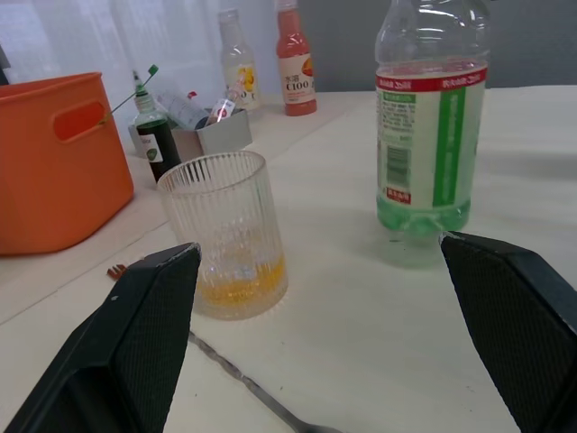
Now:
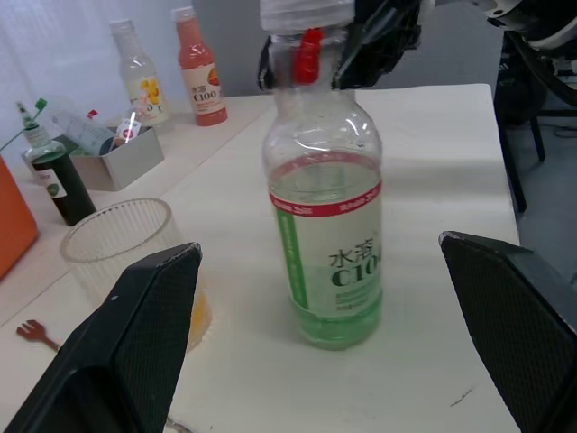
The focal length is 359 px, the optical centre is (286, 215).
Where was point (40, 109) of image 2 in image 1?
[151, 74]
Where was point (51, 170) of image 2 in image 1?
[152, 135]
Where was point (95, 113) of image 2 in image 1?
[194, 94]
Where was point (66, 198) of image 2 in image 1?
[162, 163]
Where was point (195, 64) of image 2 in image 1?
[291, 53]
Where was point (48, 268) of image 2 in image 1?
[139, 224]
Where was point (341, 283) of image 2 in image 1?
hidden
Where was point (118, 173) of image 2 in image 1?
[209, 149]
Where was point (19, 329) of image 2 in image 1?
[109, 271]
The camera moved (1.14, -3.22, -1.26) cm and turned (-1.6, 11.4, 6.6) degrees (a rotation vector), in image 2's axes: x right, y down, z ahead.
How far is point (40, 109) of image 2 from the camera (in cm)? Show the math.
Match in image 1: (151, 74)
Lens distortion: small
With the camera's turn undone = (151, 74) rotated by (1.6, -11.4, -6.6) degrees = (41, 69)
Parallax in y = 69 - 109 = -40 px
Pixels from centre = 69 - 215 = -146 px
Depth = (focal length * move down - pixels from centre * move ahead) / parallax = (359 * (-3.22) - (-146) * (-1.26)) / (-40) = (-1155.98 - 183.96) / (-40) = -1339.94 / (-40) = 33.5 cm
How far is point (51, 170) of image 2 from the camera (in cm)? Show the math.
Match in image 1: (152, 135)
Lens distortion: small
With the camera's turn undone = (152, 135) rotated by (1.6, -11.4, -6.6) degrees = (51, 137)
Parallax in y = 137 - 170 = -33 px
Pixels from centre = 137 - 215 = -78 px
Depth = (focal length * move down - pixels from centre * move ahead) / parallax = (359 * (-3.22) - (-78) * (-1.26)) / (-33) = (-1155.98 - 98.28) / (-33) = -1254.26 / (-33) = 38.0 cm
